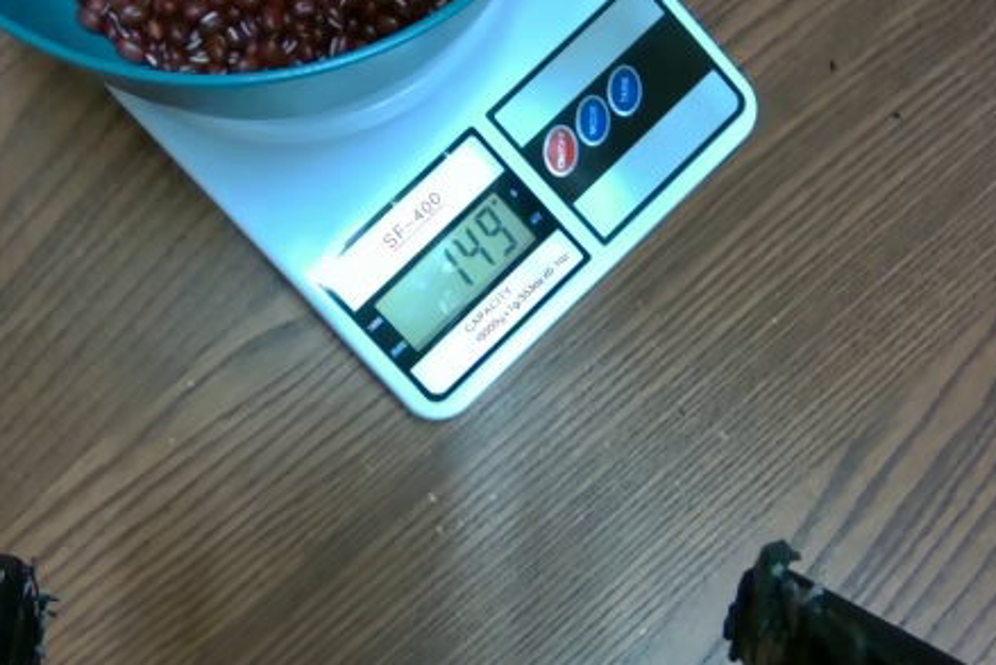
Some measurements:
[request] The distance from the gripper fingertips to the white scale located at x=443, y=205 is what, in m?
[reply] 0.153 m.
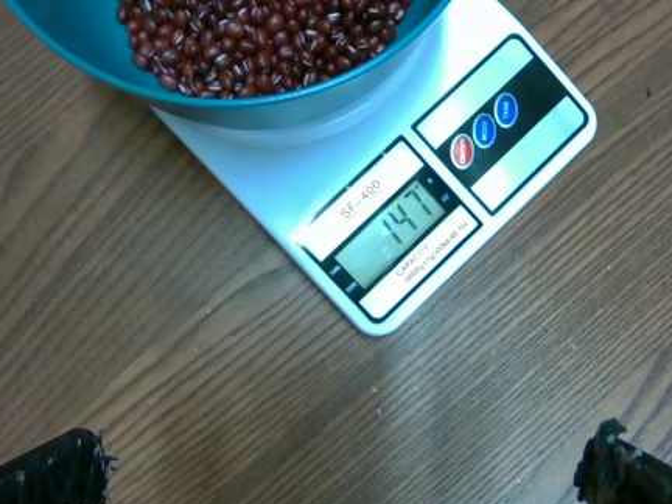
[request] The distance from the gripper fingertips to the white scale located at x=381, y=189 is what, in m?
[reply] 0.153 m.
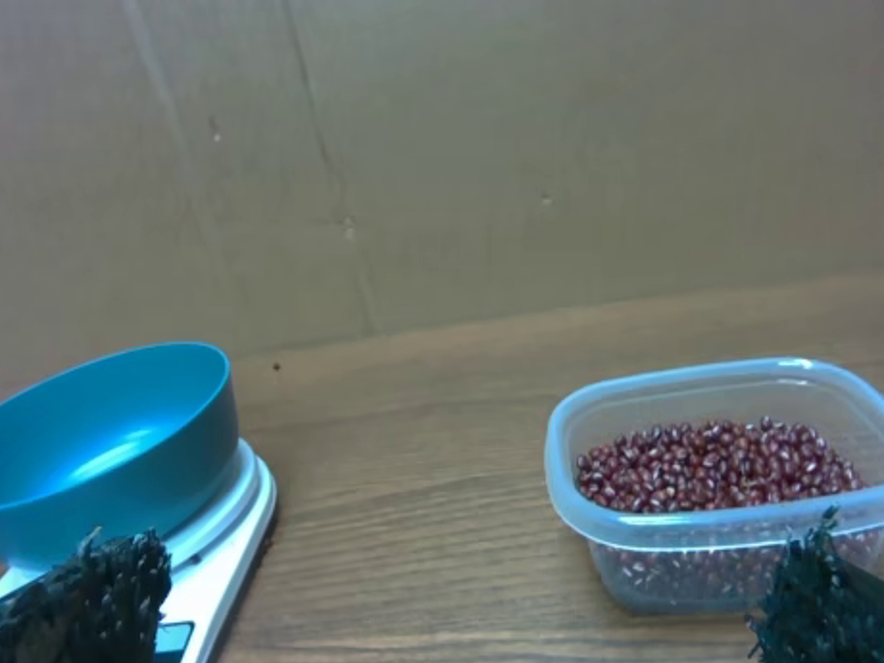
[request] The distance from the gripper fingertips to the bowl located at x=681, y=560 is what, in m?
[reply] 0.189 m.
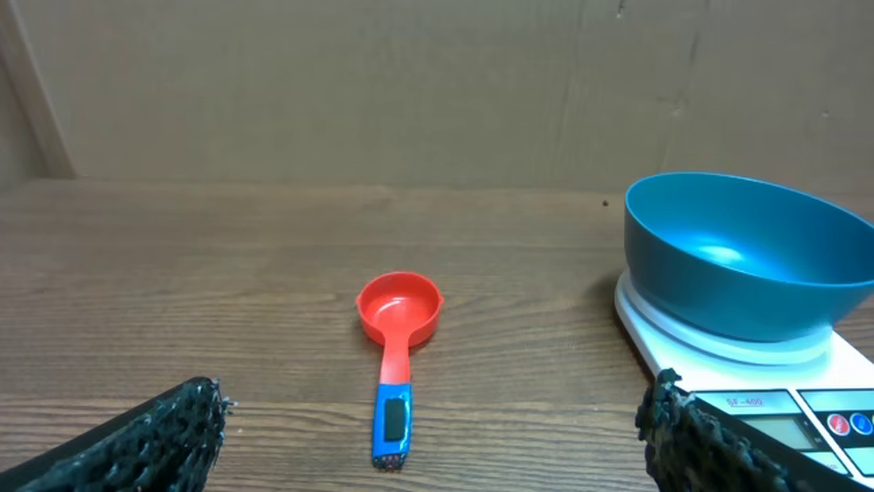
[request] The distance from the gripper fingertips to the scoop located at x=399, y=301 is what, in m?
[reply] 0.266 m.
